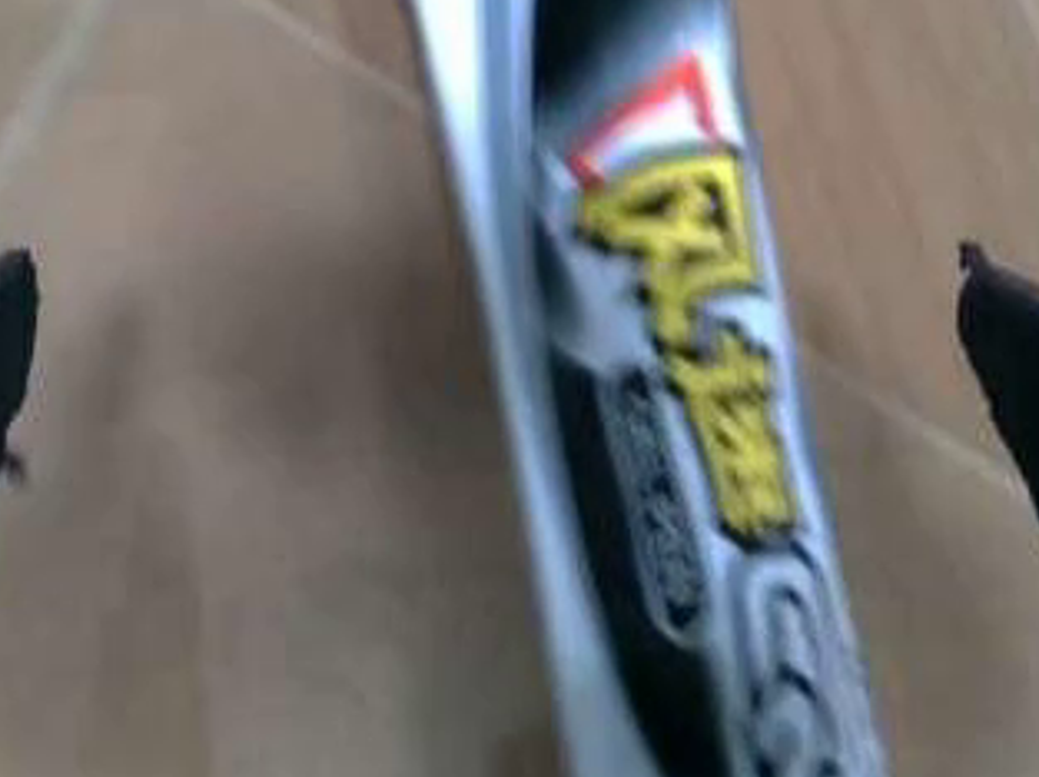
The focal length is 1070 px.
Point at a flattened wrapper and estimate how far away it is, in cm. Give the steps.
Position in the image: (658, 366)
Edge pixels: (497, 378), (787, 321)
Size in pixels = √((787 − 497)² + (378 − 321)²) = 296 px
Real size ≈ 3.6 cm
Depth = focal length × real size ÷ size in pixels = 1070 × 3.6 ÷ 296 = 13.0 cm
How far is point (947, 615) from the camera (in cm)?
15.1
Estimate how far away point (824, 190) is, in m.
0.170
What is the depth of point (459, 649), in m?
0.154
